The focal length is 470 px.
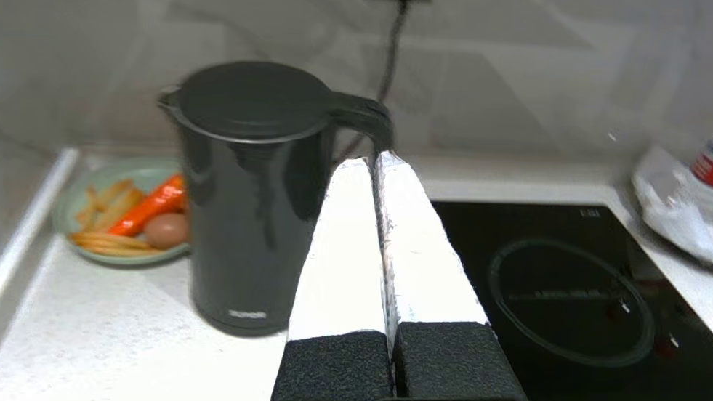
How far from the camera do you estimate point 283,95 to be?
1.279 feet

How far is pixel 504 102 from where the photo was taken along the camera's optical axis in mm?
688

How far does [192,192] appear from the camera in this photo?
0.39 meters

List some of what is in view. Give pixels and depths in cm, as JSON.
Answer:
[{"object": "kettle", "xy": [248, 199], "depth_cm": 37.5}]

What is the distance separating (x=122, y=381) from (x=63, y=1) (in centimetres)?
42.3

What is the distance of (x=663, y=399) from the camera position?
1.612 feet

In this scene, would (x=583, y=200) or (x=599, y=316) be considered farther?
(x=583, y=200)

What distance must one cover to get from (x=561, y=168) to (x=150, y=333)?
0.64 meters

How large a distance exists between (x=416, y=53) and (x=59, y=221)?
486mm

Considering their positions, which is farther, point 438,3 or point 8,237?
point 438,3

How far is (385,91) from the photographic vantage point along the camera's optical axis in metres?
0.65

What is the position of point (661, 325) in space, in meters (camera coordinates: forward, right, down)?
(0.570, 0.355, 0.146)

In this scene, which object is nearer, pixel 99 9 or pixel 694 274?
pixel 99 9

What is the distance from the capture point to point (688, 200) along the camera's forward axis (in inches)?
27.24

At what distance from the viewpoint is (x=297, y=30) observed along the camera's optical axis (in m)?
0.58

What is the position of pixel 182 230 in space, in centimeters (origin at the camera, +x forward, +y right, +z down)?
(53.9, -20.3, 3.5)

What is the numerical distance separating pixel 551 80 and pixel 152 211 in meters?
0.56

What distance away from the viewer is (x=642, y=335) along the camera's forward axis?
553mm
